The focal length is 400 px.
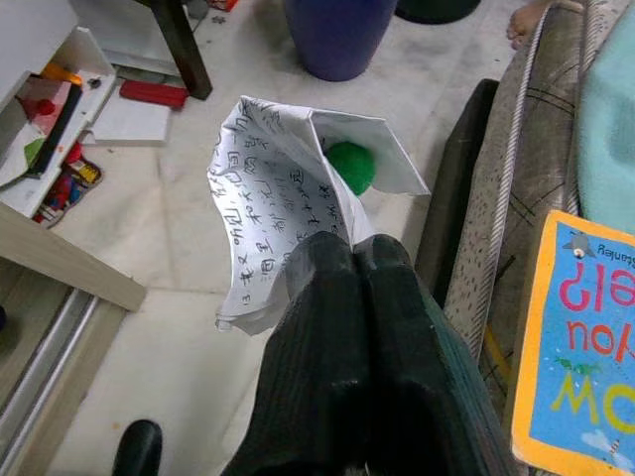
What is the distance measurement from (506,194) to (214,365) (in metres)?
0.549

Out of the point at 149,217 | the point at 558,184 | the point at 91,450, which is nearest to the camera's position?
the point at 558,184

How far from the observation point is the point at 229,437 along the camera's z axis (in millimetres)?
676

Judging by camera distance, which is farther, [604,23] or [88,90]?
[88,90]

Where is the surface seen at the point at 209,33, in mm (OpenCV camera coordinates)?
(-252, -488, 973)

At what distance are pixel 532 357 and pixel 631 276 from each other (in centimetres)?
10.5

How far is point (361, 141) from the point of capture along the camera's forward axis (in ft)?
0.425

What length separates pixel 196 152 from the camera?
2.833 feet

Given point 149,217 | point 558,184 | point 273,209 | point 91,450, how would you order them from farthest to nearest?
point 149,217
point 91,450
point 558,184
point 273,209

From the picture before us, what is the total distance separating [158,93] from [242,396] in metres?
0.644

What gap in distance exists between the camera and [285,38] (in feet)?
3.184

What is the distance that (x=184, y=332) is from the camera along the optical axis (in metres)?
0.735

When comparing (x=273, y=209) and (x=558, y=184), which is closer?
(x=273, y=209)

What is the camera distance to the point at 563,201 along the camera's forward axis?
35.7 cm

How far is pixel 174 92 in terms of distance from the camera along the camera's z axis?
875 mm

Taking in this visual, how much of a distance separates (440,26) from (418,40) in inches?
2.84

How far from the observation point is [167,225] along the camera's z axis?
0.807 m

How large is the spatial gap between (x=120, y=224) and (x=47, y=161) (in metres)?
0.176

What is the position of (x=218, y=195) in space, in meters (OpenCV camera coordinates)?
(-0.032, -0.013, 0.136)

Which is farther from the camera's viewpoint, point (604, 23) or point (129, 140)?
point (129, 140)

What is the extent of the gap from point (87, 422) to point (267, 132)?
2.439ft

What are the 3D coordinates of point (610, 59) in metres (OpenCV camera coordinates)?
(0.283, -0.168, 0.385)

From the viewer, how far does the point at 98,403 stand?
2.265ft
